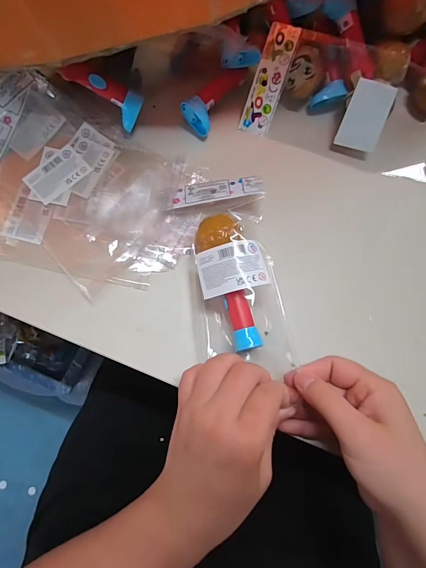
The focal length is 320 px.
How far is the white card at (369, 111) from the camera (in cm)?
32.4
